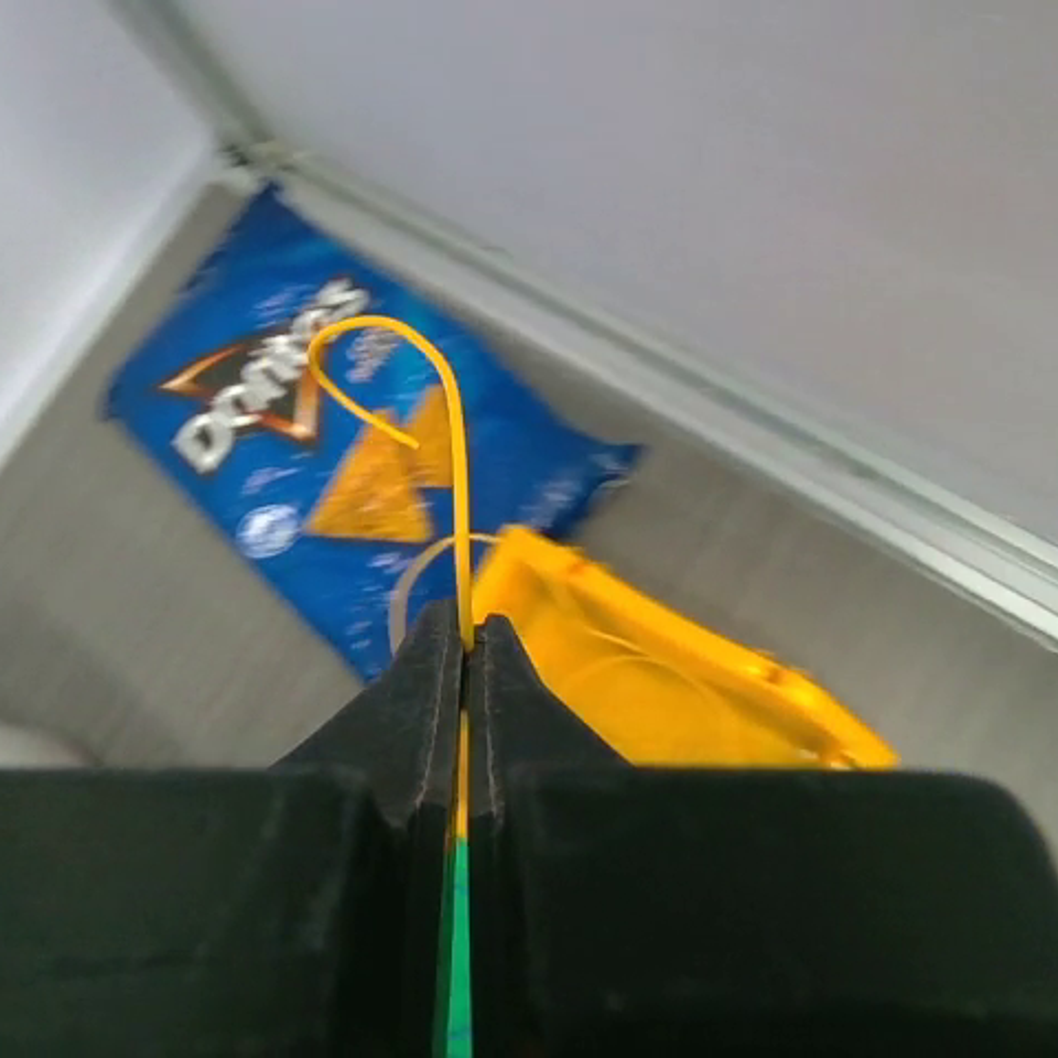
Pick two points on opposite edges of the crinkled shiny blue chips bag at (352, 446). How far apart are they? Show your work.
Physical size ≈ 16.9 cm
Opposite edges: (255, 568), (452, 321)
Size in the image = √((452 − 255)² + (568 − 321)²) = 316 px
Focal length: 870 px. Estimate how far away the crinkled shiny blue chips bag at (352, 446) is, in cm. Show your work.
Distance from the camera = focal length × physical size ÷ size in the image = 870 × 16.9 ÷ 316 = 46.5 cm
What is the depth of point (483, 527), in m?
0.422
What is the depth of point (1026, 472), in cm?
37.2
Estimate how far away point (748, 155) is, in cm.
30.3
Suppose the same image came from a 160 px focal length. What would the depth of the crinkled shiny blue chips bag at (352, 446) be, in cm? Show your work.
Distance from the camera = focal length × physical size ÷ size in the image = 160 × 16.9 ÷ 316 = 8.6 cm
